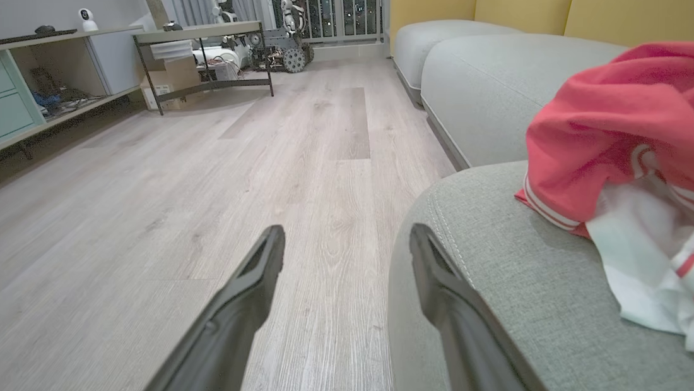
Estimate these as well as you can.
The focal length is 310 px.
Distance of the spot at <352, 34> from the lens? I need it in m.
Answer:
It's roughly 3.530 m from the lens.
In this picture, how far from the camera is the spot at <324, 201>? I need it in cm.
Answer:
97.4 cm, roughly.
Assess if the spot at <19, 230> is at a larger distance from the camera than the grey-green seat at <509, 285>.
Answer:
yes
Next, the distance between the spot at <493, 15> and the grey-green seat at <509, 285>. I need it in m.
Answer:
Best guess: 2.345 m.
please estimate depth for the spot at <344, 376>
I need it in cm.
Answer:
Around 52.2 cm.
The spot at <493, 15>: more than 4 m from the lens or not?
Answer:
no
